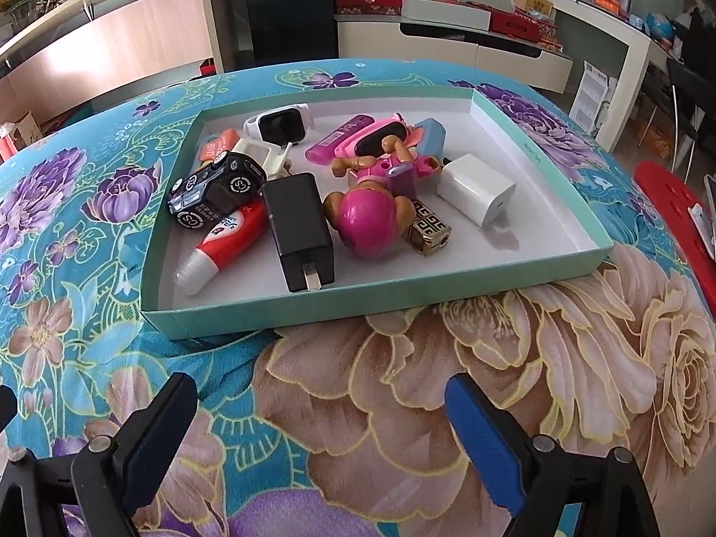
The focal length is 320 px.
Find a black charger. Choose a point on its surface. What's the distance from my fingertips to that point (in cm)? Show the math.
Where the fingertips would meet: pixel (321, 376), depth: about 12.9 cm
Black charger: pixel (299, 229), depth: about 15.5 cm
Forward = object depth - fingertip depth = 15.5 - 12.9 = 2.6 cm
Right of the fingertips: about -1.0 cm
Down from the fingertips: about -6.5 cm
Straight-line distance = sqrt(forward^2 + right^2 + down^2) = sqrt(2.6^2 + (-1.0)^2 + (-6.5)^2) = 7.1 cm
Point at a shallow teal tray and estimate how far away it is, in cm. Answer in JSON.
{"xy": [373, 308], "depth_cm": 16.3}
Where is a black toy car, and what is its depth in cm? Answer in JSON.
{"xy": [214, 185], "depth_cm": 17.3}
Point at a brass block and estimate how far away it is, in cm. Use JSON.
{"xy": [427, 232], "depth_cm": 17.6}
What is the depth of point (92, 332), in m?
0.173
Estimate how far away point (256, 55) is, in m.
1.020
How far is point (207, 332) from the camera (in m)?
0.163
